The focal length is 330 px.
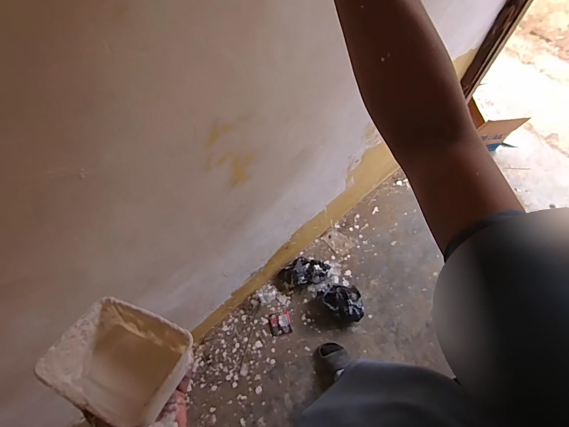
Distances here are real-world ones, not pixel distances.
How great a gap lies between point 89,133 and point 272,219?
0.654 m

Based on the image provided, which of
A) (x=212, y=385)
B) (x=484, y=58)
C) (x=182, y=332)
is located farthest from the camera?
(x=212, y=385)

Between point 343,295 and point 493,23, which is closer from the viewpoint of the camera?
point 493,23

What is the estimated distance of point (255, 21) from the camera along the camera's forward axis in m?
0.444

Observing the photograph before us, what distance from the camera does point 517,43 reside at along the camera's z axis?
2.088 m

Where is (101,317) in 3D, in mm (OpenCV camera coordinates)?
(-267, 151, 499)

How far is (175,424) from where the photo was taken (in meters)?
0.435

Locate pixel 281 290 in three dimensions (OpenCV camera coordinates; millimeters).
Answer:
(-11, 341, 1494)

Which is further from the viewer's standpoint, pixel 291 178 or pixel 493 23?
pixel 493 23

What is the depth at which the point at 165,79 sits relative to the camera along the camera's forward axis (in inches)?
16.24

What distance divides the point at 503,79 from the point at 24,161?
233.8 centimetres

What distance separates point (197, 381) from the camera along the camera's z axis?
134.1cm

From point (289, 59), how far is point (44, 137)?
373 mm

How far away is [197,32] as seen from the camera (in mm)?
395

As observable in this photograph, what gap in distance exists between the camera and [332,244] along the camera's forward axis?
156.7 centimetres

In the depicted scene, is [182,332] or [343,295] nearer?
[182,332]

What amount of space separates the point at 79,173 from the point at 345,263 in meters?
1.267

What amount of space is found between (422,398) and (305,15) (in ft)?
1.686

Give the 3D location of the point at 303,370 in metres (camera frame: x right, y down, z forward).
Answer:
(0.079, 0.639, 1.379)

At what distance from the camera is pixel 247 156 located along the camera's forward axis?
0.670m

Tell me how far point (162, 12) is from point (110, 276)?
1.606 ft

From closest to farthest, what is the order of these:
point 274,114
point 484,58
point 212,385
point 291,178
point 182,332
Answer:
1. point 182,332
2. point 274,114
3. point 291,178
4. point 484,58
5. point 212,385

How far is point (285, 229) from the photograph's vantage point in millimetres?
1180
